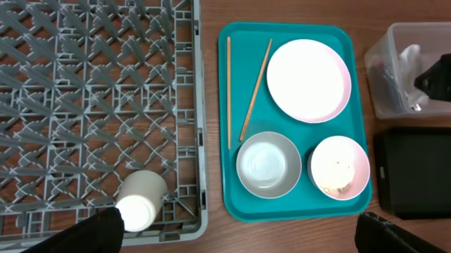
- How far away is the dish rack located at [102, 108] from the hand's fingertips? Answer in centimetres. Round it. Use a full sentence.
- The fingertips are 39 cm from the dish rack located at [102, 108].
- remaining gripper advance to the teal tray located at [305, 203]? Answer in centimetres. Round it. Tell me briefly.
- That'd be 30 cm.
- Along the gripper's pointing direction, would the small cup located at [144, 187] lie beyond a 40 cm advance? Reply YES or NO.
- NO
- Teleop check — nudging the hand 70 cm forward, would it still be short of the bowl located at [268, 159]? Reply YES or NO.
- NO
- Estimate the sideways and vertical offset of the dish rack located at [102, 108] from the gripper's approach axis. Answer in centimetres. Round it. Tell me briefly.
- Shift 23 cm left and 6 cm down.
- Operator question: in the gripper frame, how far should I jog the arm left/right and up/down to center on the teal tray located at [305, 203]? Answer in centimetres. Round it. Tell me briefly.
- You'd move 13 cm right and 26 cm down.
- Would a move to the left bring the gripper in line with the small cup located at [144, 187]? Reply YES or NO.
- YES
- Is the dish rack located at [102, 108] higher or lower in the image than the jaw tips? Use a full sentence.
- In the image, the dish rack located at [102, 108] appears higher than the jaw tips.
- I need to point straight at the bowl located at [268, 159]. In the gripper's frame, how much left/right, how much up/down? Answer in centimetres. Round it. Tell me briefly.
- Move 6 cm right and 18 cm down.
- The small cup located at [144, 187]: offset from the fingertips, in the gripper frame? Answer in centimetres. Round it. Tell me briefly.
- Move 14 cm left, 15 cm down and 22 cm forward.
